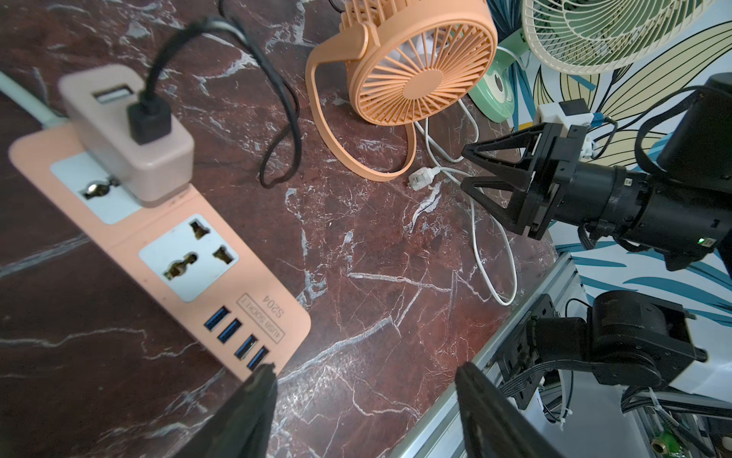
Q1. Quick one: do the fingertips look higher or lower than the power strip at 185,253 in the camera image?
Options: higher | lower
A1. lower

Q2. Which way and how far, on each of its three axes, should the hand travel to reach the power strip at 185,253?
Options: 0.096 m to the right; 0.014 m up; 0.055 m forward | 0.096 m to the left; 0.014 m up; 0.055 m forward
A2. 0.096 m to the left; 0.014 m up; 0.055 m forward

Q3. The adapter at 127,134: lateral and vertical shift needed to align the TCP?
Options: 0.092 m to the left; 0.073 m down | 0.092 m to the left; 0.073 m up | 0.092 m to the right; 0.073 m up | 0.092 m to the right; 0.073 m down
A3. 0.092 m to the left; 0.073 m up

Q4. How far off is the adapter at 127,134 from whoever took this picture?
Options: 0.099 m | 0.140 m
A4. 0.099 m

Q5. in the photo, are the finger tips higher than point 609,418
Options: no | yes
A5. yes

